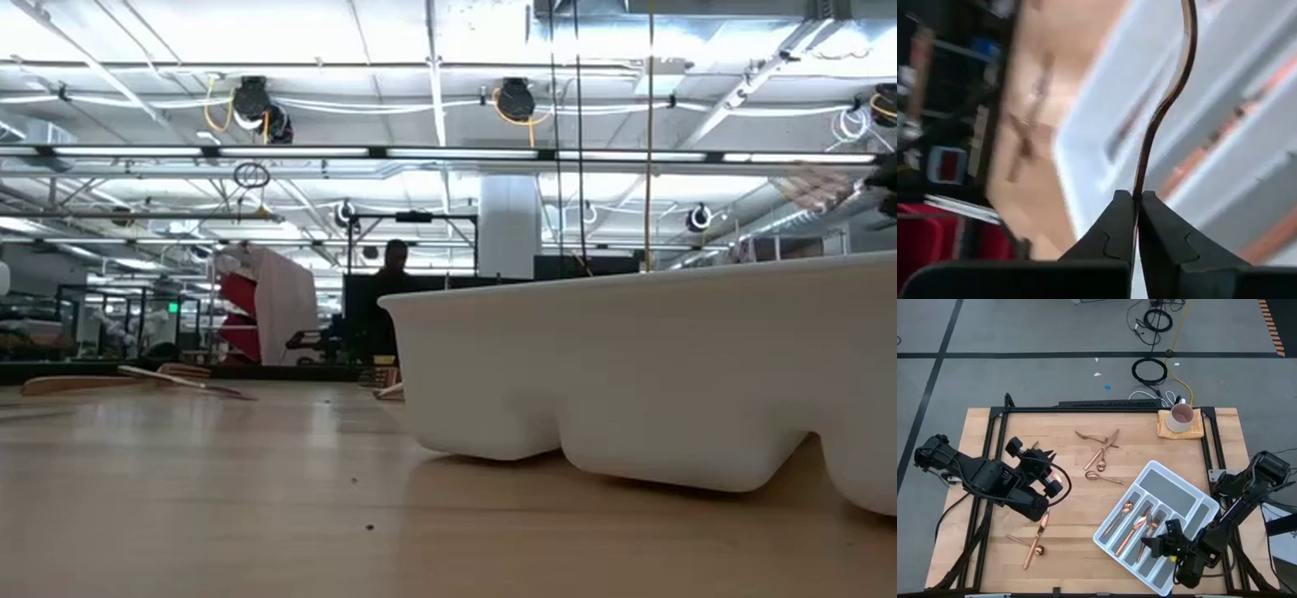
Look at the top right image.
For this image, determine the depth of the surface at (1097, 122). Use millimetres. 258 mm
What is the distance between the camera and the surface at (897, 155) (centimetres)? 52.7 cm
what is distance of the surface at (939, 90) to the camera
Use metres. 3.345 m
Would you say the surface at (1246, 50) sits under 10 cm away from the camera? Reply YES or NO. NO
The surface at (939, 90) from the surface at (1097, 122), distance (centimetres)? 364.2 cm
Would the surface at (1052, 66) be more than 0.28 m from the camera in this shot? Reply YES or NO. YES
